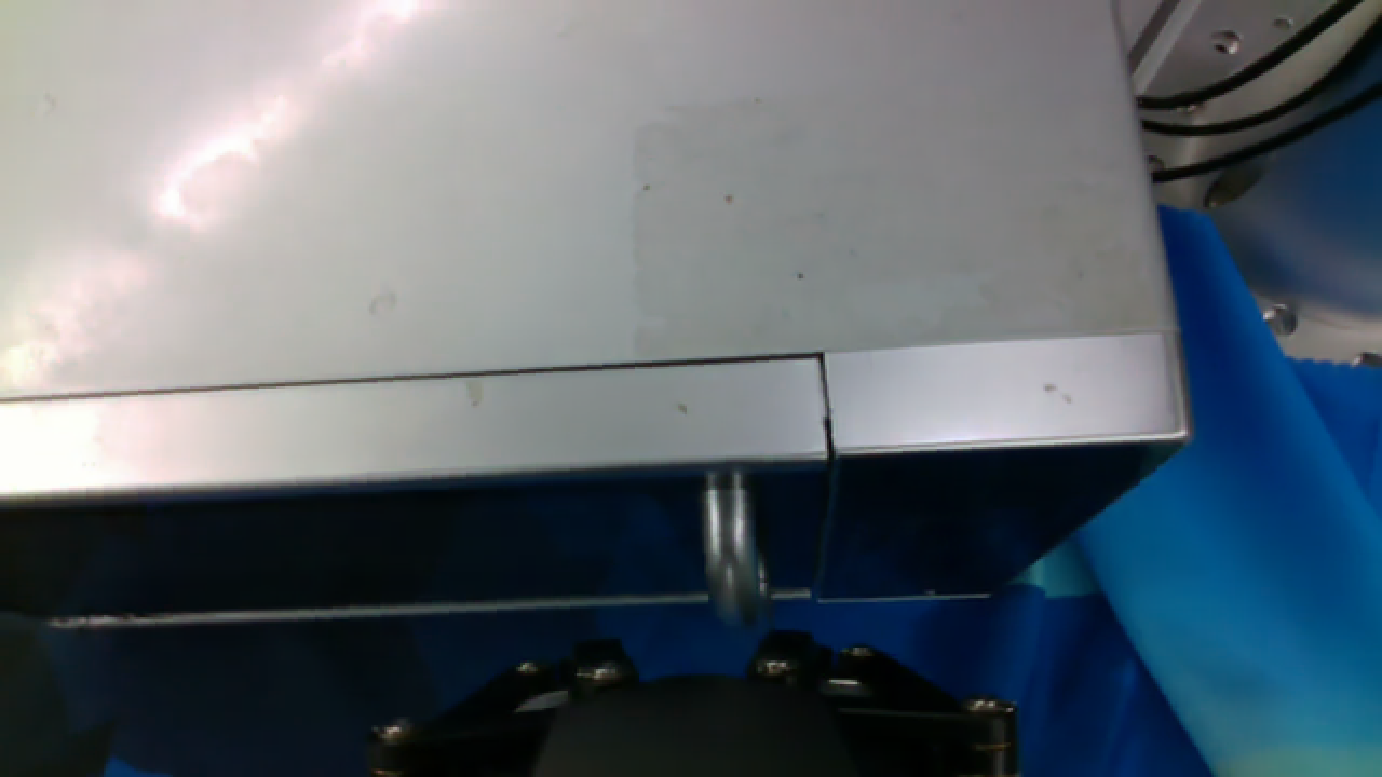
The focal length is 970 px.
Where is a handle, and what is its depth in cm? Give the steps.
Location: (733, 547)
Edge pixels: (705, 552), (756, 545)
Size in the image = √((756 − 705)² + (552 − 545)²) = 51 px
Physical size ≈ 1.3 cm
Depth = focal length × physical size ÷ size in the image = 970 × 1.3 ÷ 51 = 24.7 cm
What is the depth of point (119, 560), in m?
0.311
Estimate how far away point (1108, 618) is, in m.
0.441
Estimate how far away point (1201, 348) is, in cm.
45.2
